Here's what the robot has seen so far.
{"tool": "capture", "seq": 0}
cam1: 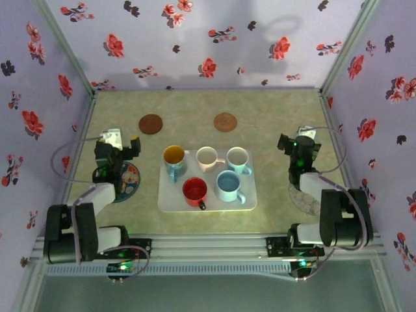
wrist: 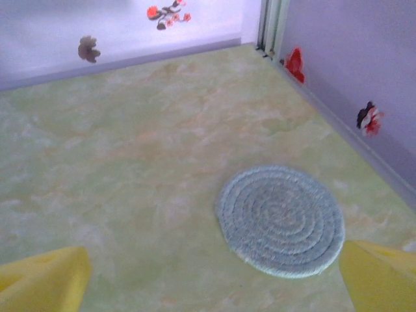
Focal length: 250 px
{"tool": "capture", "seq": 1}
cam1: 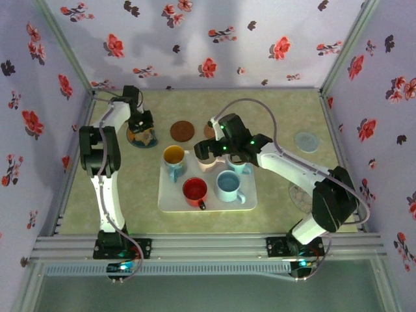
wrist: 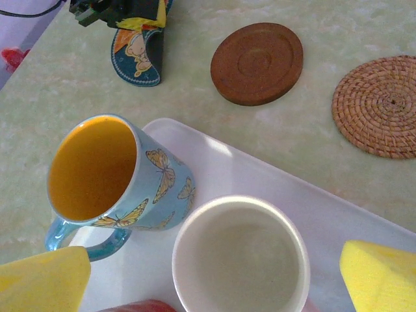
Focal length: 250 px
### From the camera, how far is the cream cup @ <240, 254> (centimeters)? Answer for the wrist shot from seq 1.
roughly 23.7 centimeters

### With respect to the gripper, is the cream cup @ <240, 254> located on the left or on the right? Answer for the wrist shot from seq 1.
right

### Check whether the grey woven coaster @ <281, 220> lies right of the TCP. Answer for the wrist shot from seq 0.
yes

